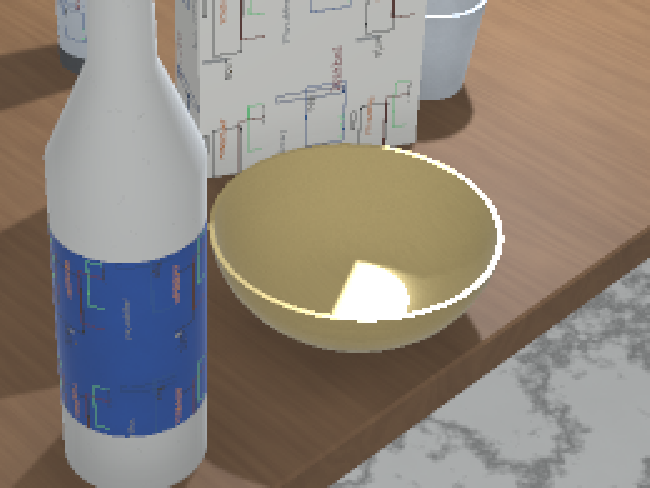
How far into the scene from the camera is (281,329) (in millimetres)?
874

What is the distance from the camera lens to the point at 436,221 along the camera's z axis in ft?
3.178

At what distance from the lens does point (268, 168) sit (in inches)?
37.88

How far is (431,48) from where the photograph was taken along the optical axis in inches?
43.09

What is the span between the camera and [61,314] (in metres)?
0.768

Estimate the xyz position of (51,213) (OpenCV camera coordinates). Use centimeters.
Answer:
(-12.8, -1.4, 73.7)

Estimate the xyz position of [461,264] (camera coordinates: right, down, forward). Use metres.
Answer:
(0.081, 0.012, 0.944)

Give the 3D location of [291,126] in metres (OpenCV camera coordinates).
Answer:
(-0.022, -0.078, 1.039)

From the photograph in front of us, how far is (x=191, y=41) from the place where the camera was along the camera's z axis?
0.995m

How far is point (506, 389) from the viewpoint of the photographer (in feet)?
6.067

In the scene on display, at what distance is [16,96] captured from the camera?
3.653 ft

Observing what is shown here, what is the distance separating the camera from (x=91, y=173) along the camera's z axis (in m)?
0.704
